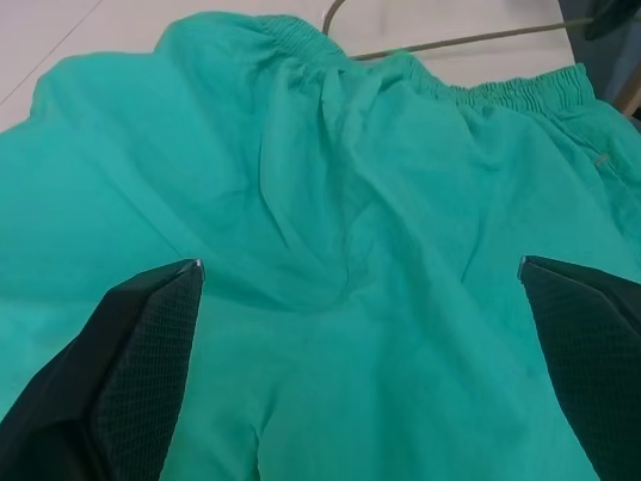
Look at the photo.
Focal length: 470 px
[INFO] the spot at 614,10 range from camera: 12 in.
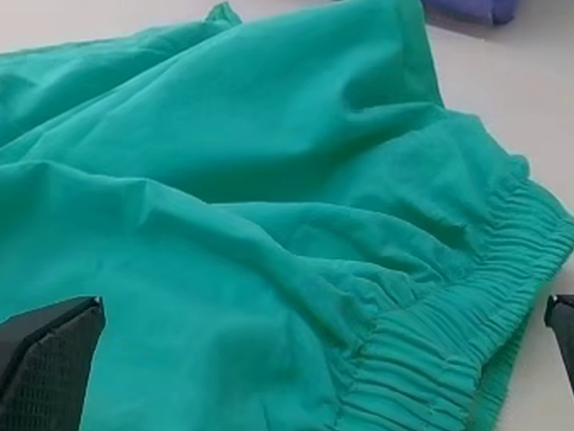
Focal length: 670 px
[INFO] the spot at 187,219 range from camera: 8 in.
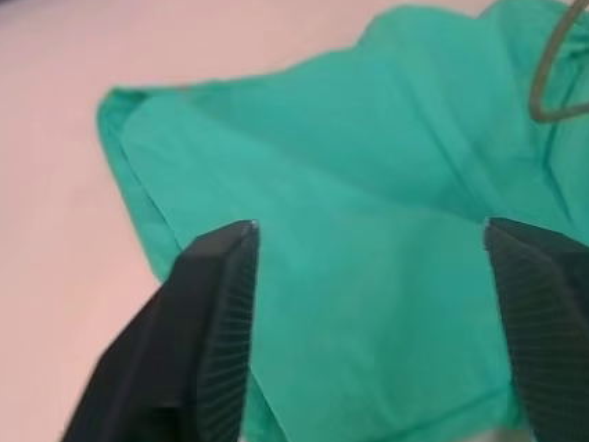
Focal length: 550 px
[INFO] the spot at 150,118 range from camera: 12 in.
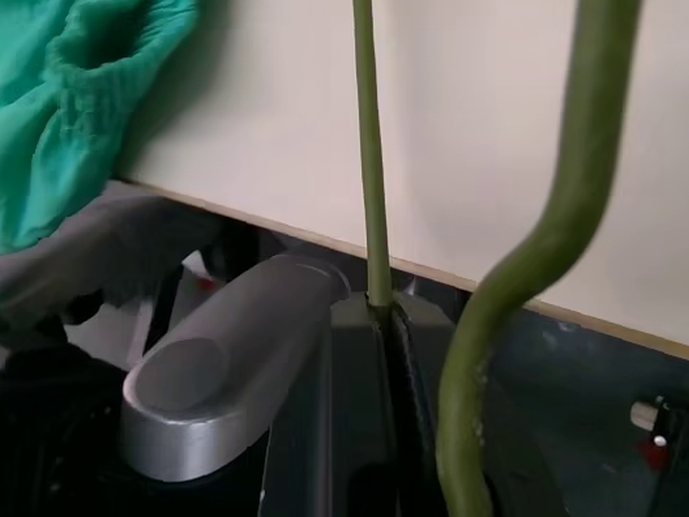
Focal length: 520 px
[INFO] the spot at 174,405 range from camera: 10 in.
